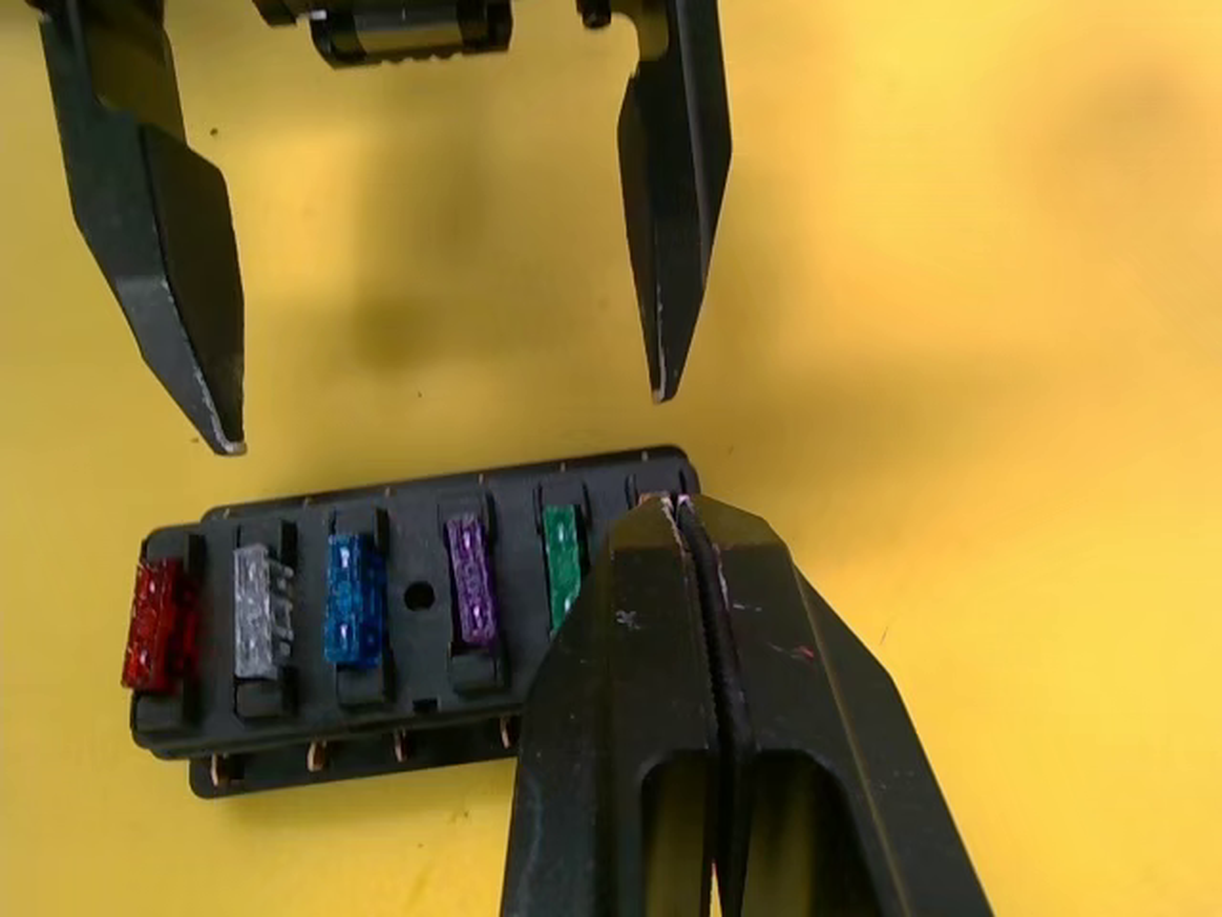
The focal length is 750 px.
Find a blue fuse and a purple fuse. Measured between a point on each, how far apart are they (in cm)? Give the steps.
Blue fuse: pixel (354, 621), depth ≈ 11.7 cm
Purple fuse: pixel (464, 533), depth ≈ 12.3 cm
Offset in the image plane ≈ 2.1 cm
Depth offset = 12.3 − 11.7 = 0.6 cm
Total distance = √(offset in the image plane² + depth offset²) = √(2.1² + 0.6²) = 2.2 cm
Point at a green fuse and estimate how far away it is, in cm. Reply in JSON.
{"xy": [562, 539], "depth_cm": 12.2}
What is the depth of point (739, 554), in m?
0.077
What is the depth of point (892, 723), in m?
0.062
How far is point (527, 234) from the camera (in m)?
0.164
